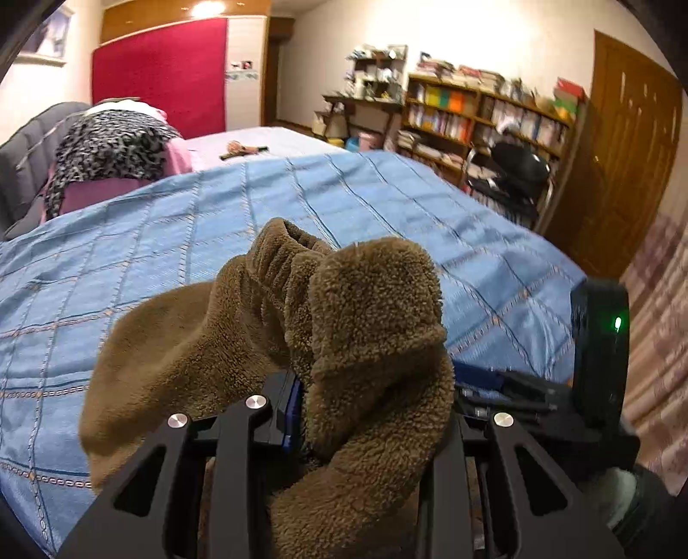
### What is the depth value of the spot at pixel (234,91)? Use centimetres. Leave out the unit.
270.9

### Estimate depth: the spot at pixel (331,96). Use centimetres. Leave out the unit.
274.1

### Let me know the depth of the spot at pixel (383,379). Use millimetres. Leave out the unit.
68

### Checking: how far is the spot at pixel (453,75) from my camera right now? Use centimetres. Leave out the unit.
158.3

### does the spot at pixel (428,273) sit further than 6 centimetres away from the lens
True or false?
true

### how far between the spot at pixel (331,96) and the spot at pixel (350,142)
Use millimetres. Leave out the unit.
683

